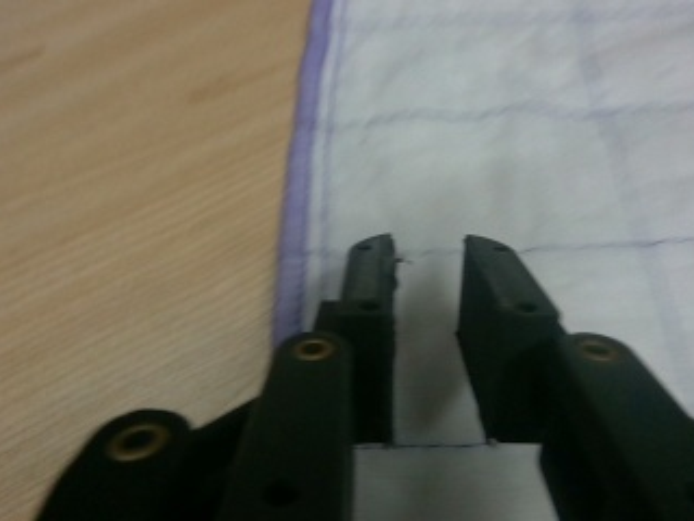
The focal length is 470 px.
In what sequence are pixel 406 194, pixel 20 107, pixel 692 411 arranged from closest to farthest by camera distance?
pixel 692 411 → pixel 406 194 → pixel 20 107

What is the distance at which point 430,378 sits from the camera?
0.111 meters

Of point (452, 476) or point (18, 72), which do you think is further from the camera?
point (18, 72)

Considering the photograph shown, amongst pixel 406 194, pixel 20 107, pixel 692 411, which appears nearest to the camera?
pixel 692 411

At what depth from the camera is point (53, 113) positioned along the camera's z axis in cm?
16.3

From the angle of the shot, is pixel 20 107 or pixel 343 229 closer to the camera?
pixel 343 229

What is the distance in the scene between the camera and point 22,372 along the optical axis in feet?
0.407

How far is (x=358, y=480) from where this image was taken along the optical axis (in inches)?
4.11

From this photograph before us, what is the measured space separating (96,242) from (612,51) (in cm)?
17.5

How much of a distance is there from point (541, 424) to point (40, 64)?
0.647ft

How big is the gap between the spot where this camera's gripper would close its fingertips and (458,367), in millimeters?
20

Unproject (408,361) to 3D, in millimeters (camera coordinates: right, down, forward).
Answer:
(15, 24, 113)

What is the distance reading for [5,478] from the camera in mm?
113

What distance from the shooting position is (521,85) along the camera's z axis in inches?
5.88

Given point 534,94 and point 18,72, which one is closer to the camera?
point 534,94

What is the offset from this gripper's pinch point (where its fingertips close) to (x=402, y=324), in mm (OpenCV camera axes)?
(-5, 8, 5)

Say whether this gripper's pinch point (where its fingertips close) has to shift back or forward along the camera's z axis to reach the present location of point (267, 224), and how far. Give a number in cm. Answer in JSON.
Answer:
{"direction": "forward", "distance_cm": 2.4}

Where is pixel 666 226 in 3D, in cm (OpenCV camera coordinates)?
(8.8, -0.9, 12.2)

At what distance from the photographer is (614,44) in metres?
0.154

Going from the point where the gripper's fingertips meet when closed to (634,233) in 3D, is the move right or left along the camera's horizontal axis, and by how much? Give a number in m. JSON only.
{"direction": "right", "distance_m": 0.060}

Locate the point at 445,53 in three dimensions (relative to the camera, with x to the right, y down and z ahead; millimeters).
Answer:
(34, -71, 159)

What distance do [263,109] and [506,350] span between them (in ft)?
0.382

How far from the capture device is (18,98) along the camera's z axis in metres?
0.168

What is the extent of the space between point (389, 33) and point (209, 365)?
0.126 meters

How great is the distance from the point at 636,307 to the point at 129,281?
5.28 inches

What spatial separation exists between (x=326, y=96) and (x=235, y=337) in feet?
0.273

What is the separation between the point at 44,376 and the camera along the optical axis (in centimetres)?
12.3
